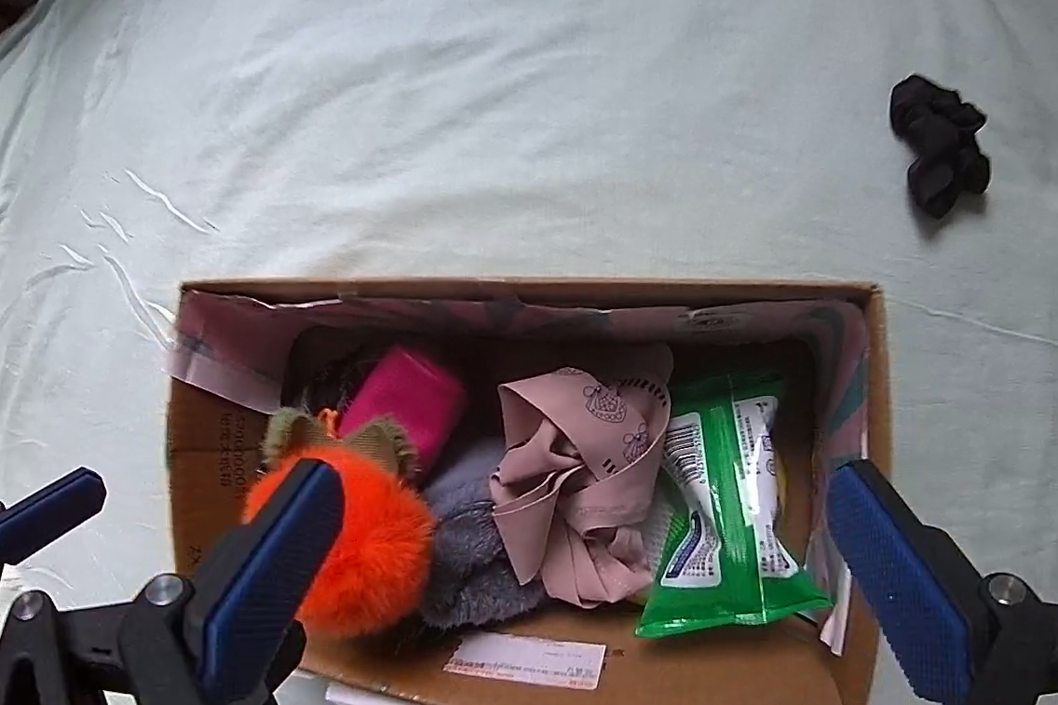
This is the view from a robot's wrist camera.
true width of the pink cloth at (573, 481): 6.4 centimetres.
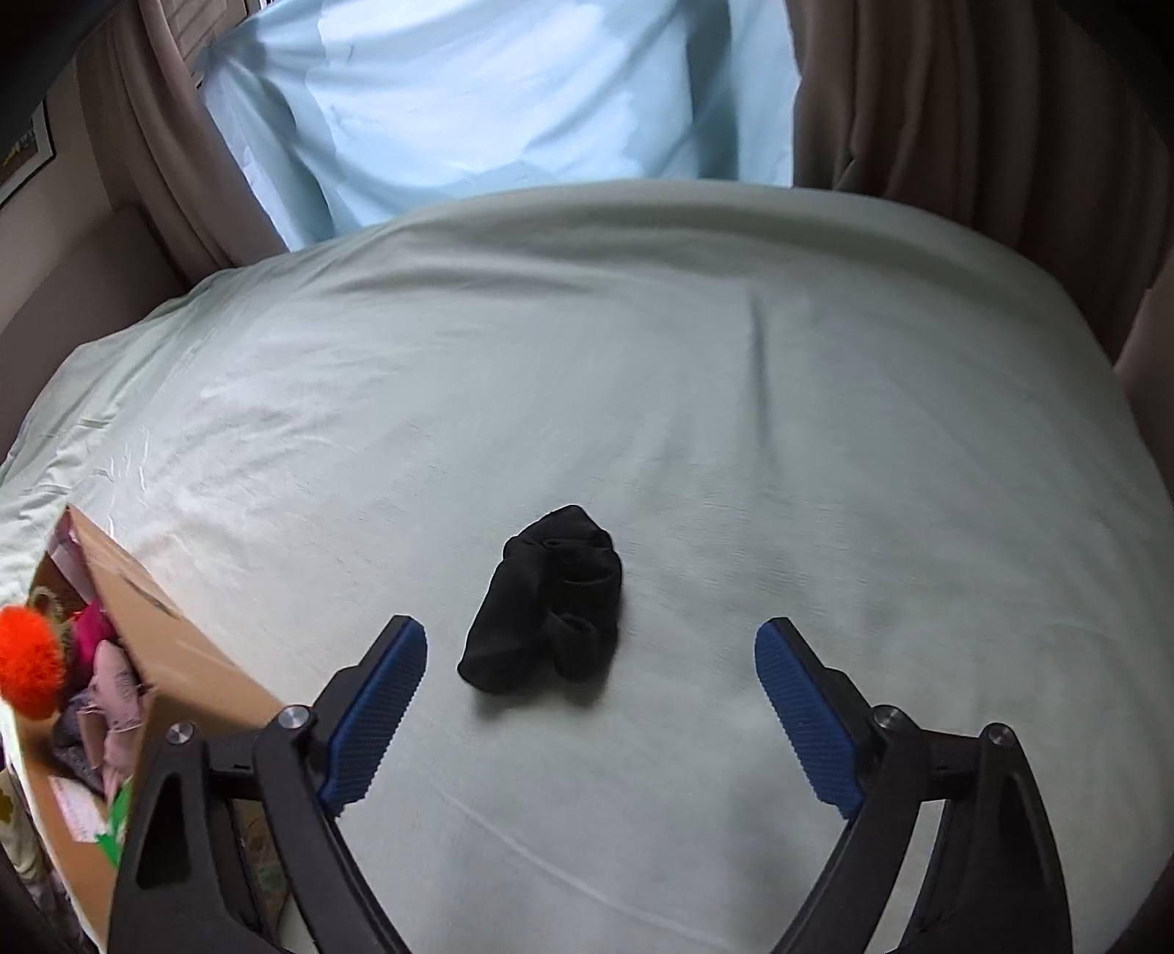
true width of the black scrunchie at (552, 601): 5.3 centimetres.
